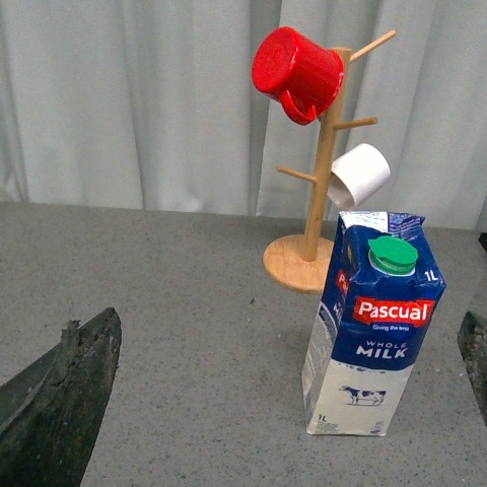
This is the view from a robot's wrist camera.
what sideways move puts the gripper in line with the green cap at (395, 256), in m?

0.089m to the right.

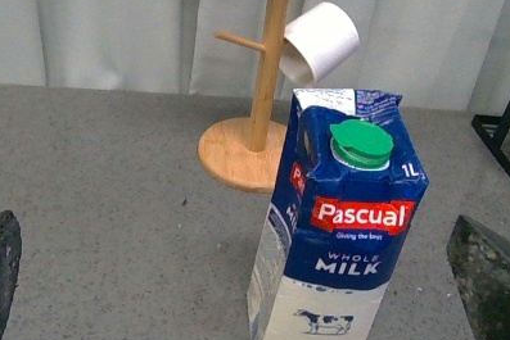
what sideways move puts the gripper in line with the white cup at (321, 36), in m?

0.129m to the right.

